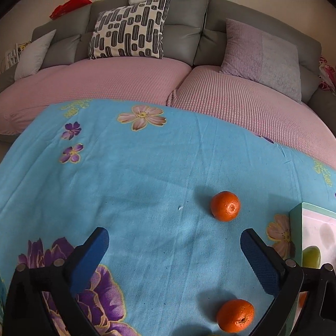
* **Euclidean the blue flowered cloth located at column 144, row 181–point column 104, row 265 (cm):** 11.2
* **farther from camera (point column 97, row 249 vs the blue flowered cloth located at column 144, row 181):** blue flowered cloth located at column 144, row 181
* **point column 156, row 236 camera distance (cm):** 15.9
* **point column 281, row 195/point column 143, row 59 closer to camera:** point column 281, row 195
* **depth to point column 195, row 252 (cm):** 15.0
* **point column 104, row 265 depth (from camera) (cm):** 13.1
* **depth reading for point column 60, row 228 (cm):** 14.7
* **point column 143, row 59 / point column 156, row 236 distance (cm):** 68.8
